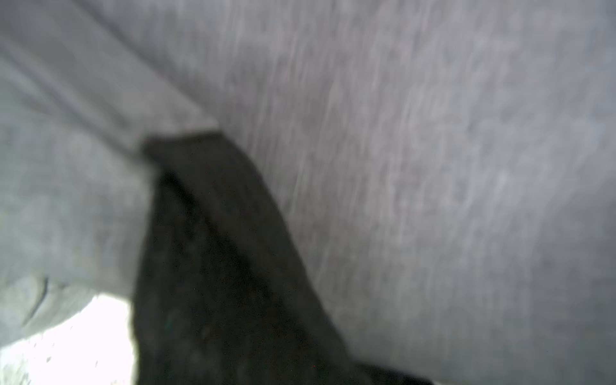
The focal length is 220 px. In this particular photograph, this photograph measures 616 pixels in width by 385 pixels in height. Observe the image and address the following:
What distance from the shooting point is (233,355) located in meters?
0.063

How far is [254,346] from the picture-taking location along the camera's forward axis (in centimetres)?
6.5

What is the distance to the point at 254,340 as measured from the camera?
0.065 m

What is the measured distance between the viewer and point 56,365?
0.389 feet

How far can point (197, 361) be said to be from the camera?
0.062m

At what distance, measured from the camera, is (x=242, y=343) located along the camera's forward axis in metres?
0.065

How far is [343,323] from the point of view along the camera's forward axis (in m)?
0.093

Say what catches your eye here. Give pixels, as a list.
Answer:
- strap (217, 266)
